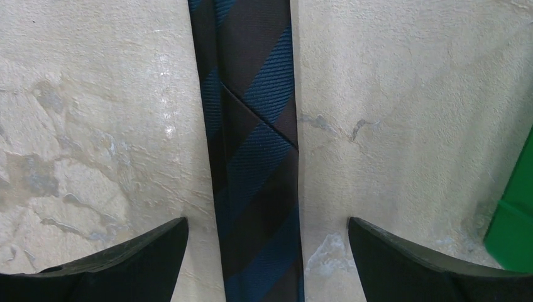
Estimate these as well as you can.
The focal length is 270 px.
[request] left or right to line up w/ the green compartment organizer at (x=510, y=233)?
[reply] Right, I think.
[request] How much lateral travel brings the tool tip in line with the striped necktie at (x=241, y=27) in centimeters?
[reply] Something like 1.0cm to the left.
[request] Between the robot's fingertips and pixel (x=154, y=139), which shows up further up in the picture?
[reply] Pixel (x=154, y=139) is further up in the picture.
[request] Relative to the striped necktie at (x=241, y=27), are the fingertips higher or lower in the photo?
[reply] In the photo, the fingertips appear lower than the striped necktie at (x=241, y=27).
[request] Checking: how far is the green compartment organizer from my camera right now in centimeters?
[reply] It's roughly 13.8cm from the lens.
